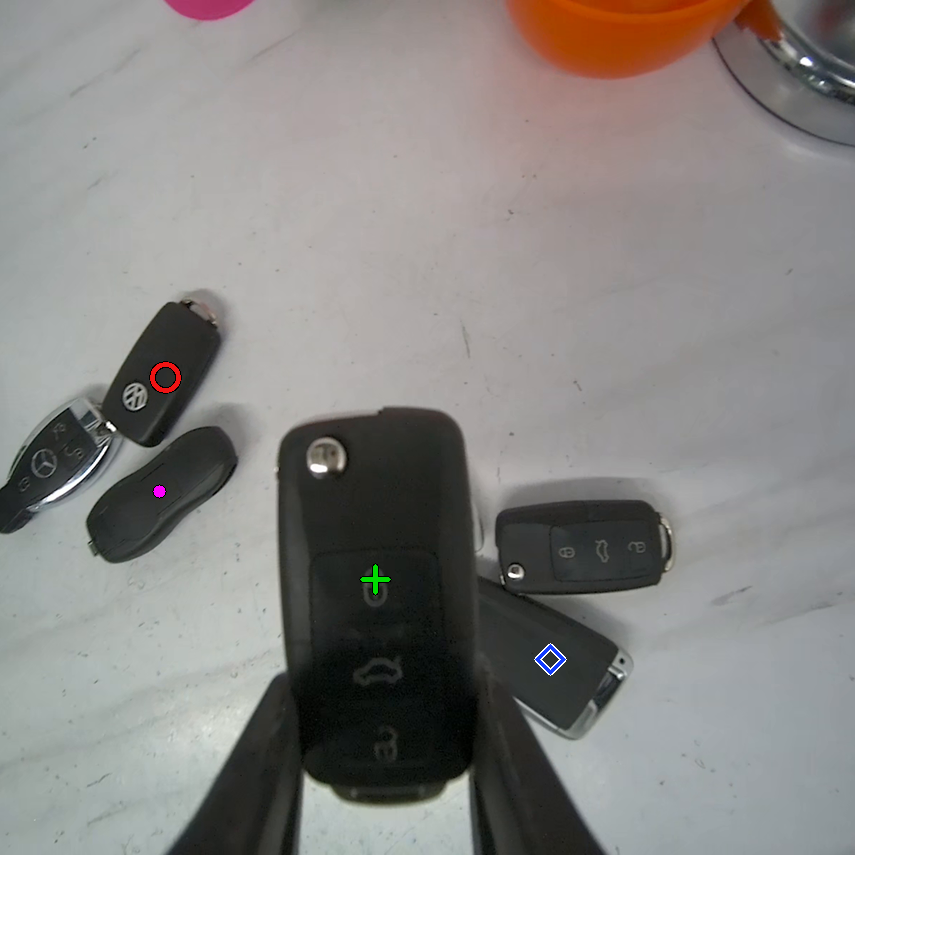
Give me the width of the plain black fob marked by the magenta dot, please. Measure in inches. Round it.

roughly 1 inch

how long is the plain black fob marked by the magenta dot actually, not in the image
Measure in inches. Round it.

roughly 3 inches

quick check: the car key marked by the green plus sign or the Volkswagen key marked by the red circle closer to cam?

the car key

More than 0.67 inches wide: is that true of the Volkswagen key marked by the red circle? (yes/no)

yes

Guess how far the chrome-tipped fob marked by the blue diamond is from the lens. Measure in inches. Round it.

roughly 7 inches

